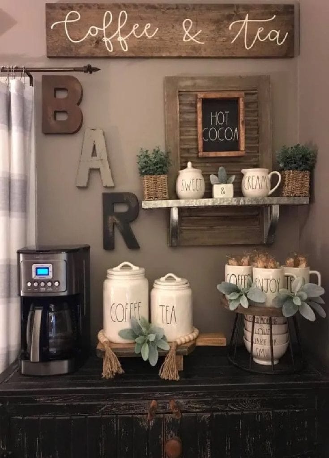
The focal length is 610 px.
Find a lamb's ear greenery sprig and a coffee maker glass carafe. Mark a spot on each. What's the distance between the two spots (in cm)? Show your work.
Lamb's ear greenery sprig: pixel (301, 300), depth ~ 167.7 cm
Coffee maker glass carafe: pixel (50, 330), depth ~ 170.4 cm
Difference across the image ~ 69.7 cm
Depth difference = 170.4 - 167.7 = 2.7 cm
Distance = sqrt(difference across the image**2 + depth difference**2) = sqrt(69.7**2 + 2.7**2) = 69.8 cm
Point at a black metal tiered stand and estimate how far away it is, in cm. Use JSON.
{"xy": [247, 359], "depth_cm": 182.1}
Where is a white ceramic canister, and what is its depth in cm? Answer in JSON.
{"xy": [124, 299], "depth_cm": 176.1}
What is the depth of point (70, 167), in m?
1.988
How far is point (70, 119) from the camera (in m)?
1.967
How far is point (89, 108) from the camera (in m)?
1.989
